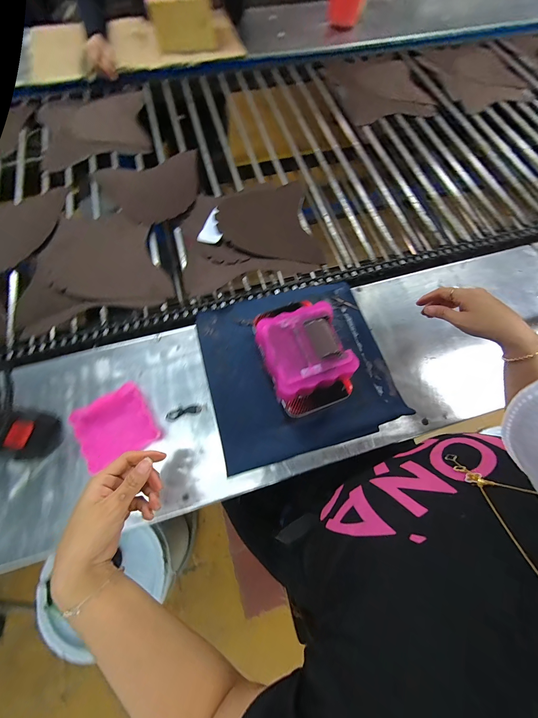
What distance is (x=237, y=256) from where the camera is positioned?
22.48 inches

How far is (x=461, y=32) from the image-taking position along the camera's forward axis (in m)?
0.91

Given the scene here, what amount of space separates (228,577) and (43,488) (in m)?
0.90

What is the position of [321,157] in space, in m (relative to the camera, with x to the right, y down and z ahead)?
(0.137, -0.528, 0.705)

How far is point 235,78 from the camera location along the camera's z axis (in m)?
0.81

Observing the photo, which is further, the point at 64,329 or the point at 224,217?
the point at 224,217

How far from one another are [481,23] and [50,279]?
1.59m

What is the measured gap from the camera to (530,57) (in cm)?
87.1

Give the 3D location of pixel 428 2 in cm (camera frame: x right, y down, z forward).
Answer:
(60.8, -135.7, 102.2)

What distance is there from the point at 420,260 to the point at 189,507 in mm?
650

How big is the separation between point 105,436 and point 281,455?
0.27 metres

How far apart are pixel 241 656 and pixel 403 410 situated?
1.05 metres

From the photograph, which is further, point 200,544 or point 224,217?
point 200,544

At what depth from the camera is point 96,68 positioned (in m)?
0.76

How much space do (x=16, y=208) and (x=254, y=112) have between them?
680mm

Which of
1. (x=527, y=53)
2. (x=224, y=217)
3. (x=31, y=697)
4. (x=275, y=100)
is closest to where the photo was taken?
(x=224, y=217)

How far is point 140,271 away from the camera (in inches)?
21.63

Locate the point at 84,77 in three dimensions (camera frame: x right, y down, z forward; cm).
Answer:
(-53.1, -80.8, 77.1)

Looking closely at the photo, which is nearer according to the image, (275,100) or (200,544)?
(275,100)

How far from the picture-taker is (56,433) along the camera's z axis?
41.4 centimetres

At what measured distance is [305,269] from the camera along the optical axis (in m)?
0.57

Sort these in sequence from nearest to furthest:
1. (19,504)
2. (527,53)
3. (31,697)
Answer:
1. (19,504)
2. (527,53)
3. (31,697)

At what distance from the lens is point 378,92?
775mm
